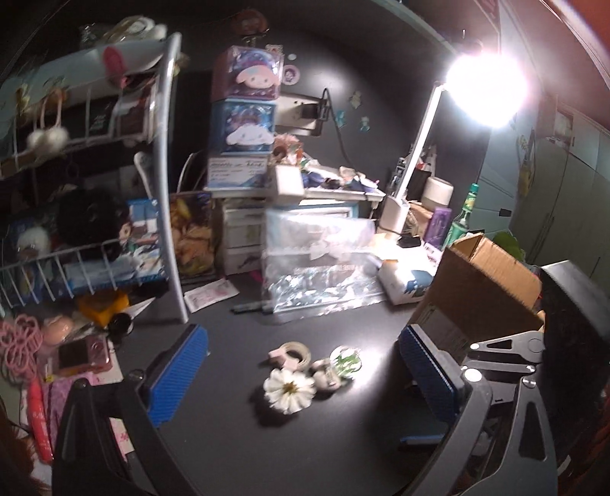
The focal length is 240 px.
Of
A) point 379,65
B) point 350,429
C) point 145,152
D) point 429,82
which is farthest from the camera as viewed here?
point 429,82

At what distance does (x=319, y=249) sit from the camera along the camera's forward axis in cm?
38.2

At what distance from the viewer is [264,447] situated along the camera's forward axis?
0.586 ft

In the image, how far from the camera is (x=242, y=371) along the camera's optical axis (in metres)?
0.255

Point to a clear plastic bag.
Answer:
(316,263)

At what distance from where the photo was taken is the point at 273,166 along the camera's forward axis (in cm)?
34.2

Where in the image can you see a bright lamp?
[485,87]

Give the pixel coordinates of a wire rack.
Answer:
(161, 182)

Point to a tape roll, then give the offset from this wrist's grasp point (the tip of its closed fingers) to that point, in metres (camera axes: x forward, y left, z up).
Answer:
(296,352), offset (0.157, 0.010, -0.089)

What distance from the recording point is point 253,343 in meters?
0.293

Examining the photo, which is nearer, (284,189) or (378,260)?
(284,189)

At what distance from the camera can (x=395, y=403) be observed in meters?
0.240

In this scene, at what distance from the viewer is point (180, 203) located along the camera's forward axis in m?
0.298

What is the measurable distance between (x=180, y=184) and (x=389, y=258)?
387 mm

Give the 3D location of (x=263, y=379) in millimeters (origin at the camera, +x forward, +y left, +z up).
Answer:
(251, 49, -146)

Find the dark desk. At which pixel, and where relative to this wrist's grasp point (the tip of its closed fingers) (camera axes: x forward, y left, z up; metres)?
(305, 439), offset (0.063, -0.002, -0.158)

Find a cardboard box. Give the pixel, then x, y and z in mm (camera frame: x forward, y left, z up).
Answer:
[485,286], at (191, -190, -30)

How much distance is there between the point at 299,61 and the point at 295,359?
564 millimetres

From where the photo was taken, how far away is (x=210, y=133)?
32.4cm

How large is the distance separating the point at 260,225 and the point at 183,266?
0.147 metres

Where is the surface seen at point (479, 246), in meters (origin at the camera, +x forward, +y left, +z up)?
(0.327, -0.309, 0.020)

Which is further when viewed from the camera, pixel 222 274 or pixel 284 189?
pixel 222 274

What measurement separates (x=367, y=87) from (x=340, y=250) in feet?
1.471
